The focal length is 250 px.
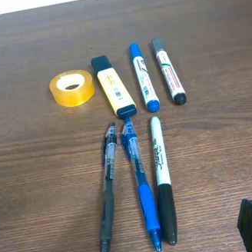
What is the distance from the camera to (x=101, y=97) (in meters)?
0.327

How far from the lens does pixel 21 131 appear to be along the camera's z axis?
29.9 centimetres

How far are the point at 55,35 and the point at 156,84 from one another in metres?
0.236

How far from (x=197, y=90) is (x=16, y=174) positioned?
0.766ft

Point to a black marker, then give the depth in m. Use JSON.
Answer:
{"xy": [169, 70], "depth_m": 0.326}

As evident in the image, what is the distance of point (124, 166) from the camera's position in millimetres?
254

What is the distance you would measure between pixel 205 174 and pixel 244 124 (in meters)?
0.080

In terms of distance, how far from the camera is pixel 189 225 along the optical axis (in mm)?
211

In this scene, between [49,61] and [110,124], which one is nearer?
[110,124]

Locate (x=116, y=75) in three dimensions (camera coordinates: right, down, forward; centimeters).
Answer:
(-1.3, -6.8, 32.9)

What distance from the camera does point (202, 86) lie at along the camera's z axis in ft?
1.055

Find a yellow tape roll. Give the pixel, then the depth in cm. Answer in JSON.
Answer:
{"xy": [71, 86], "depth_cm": 32.6}

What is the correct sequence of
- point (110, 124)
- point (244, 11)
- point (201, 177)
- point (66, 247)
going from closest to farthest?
1. point (66, 247)
2. point (201, 177)
3. point (110, 124)
4. point (244, 11)

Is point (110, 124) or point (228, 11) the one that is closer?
point (110, 124)

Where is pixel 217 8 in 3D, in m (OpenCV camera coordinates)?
(0.169, -0.217, 0.456)

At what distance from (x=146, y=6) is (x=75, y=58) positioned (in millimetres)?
203

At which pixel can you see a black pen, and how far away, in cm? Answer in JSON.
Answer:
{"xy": [108, 190], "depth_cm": 23.2}

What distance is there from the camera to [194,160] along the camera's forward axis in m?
0.251

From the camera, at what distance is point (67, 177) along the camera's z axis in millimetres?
251

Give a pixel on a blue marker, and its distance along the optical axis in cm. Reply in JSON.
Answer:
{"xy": [144, 77], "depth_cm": 32.0}

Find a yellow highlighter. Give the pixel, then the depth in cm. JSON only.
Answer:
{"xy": [113, 86], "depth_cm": 31.3}

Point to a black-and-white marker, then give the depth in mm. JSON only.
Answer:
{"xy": [161, 178], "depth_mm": 230}

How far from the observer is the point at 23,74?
1.244ft
